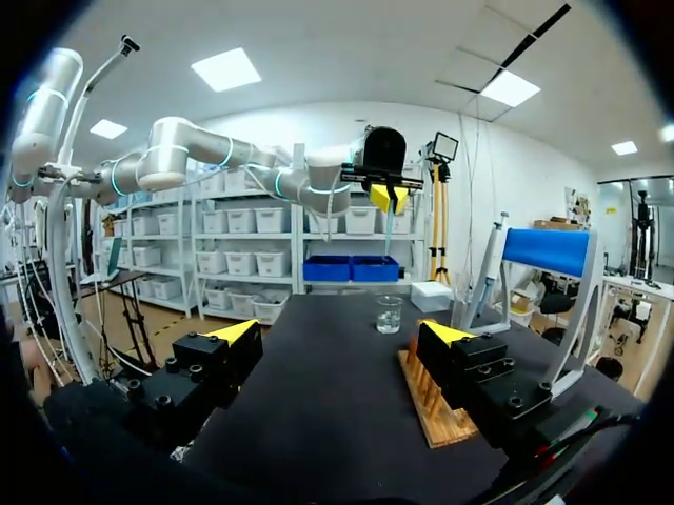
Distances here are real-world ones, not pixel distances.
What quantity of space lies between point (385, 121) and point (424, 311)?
246.2 cm

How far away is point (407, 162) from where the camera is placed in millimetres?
2407

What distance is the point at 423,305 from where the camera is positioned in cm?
64.6

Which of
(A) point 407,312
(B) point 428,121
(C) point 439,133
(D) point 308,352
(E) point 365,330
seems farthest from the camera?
(B) point 428,121

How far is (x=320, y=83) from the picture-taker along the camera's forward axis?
6.567 feet

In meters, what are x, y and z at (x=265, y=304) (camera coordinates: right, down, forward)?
(-0.681, 0.528, 1.874)

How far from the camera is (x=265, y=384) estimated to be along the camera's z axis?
0.313m

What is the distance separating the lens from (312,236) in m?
1.935

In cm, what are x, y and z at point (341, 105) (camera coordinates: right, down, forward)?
(0.2, -174.5, 237.2)

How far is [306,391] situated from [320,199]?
1.370ft

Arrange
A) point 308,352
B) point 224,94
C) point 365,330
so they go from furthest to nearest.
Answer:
point 224,94 > point 365,330 > point 308,352

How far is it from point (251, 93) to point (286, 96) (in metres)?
0.452

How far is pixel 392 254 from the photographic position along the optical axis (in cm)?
248.7

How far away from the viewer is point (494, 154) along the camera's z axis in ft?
7.782

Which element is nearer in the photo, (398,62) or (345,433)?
(345,433)

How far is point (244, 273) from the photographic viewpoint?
6.664 feet

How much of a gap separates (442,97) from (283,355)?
9.609 ft

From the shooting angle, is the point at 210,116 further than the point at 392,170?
Yes

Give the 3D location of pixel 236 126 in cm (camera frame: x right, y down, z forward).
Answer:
(-140.3, -159.3, 241.8)

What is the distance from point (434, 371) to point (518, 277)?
347.5 cm

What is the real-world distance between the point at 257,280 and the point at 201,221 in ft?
3.674

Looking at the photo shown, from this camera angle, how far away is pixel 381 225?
194.1 cm

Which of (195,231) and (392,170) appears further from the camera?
(195,231)
